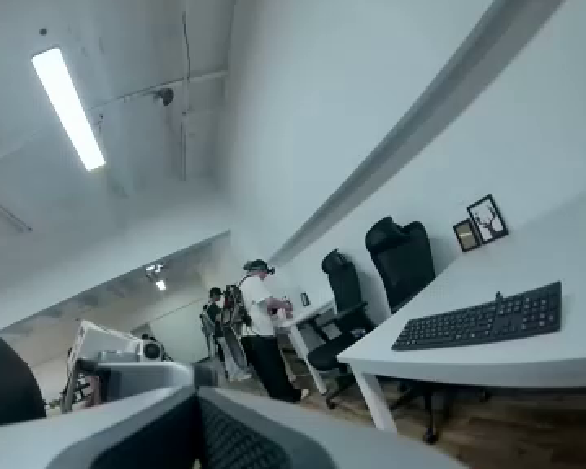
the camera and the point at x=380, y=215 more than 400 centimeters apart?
no
